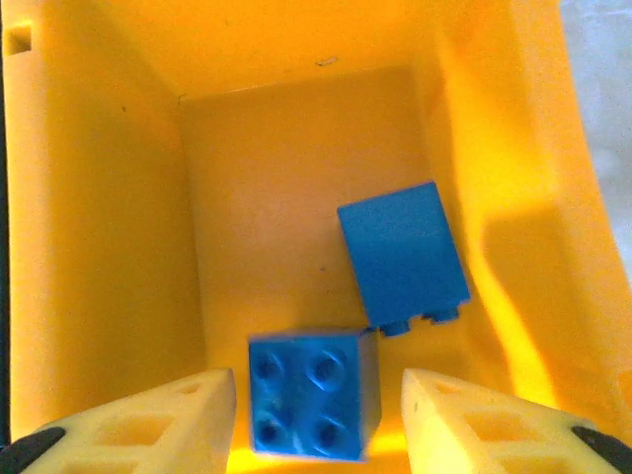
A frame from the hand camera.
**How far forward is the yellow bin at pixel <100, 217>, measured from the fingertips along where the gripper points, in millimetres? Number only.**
20

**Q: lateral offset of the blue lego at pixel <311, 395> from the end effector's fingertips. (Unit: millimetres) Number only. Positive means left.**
2

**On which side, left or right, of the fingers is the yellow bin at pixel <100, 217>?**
left

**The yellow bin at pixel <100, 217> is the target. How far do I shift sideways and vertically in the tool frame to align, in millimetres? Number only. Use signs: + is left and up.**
(54, 36)

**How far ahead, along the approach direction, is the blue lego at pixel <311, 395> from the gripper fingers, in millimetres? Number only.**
6

